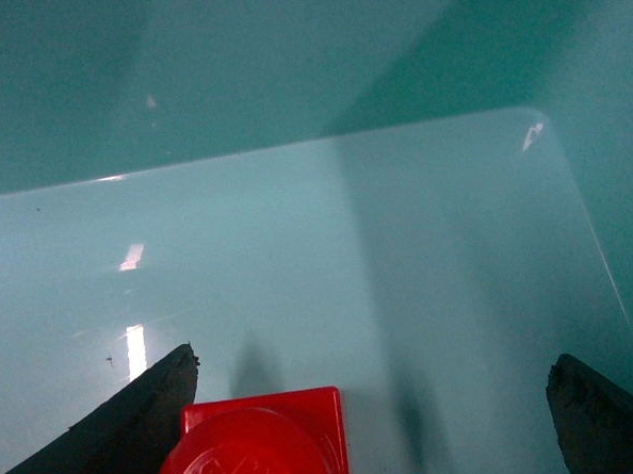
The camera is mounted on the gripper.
In this image, the red block at (258,453) sits on the gripper's left.
